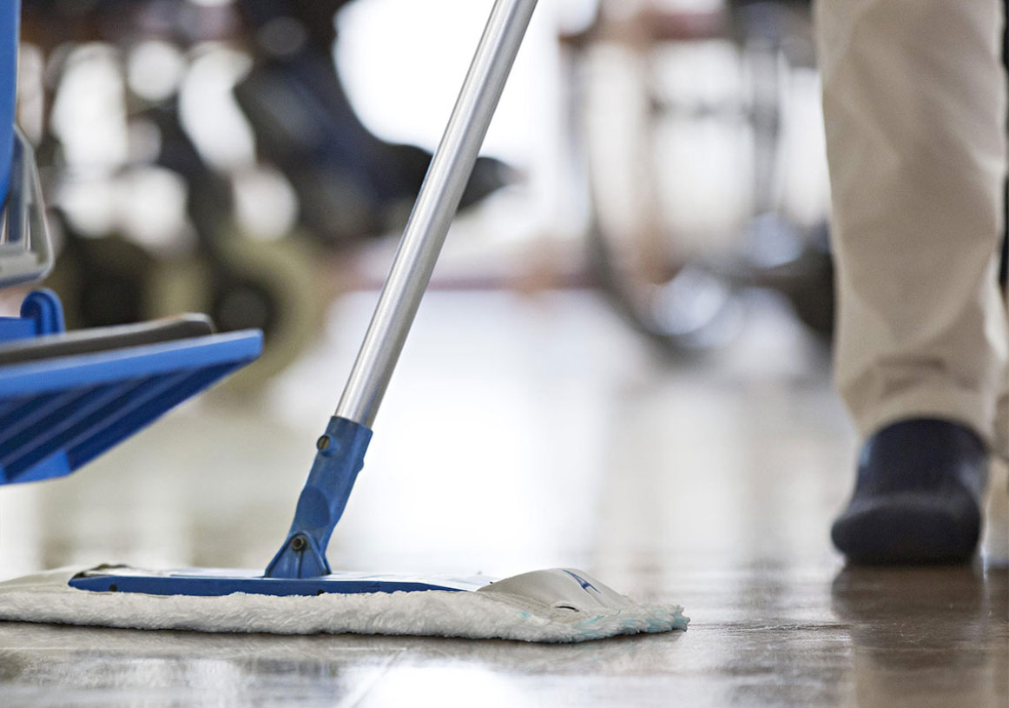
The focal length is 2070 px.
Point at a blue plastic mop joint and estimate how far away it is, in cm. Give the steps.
Position in the image: (323, 501)
Edges: (291, 576), (353, 422)
Apparent size = √((353 - 291)² + (576 - 422)²) = 166 px
True size ≈ 11.5 cm
Distance from the camera = focal length · true size / apparent size = 2070 · 11.5 / 166 = 143.4 cm
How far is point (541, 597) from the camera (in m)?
1.370
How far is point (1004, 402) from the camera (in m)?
2.036
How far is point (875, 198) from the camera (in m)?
1.956
